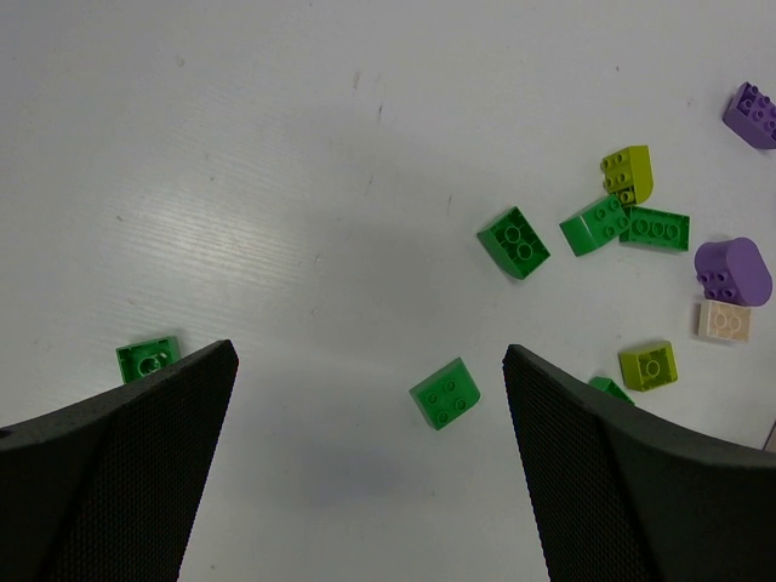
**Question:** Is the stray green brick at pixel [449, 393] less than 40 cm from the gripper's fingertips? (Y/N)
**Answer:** Y.

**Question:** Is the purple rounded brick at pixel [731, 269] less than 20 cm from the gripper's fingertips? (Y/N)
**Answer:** N.

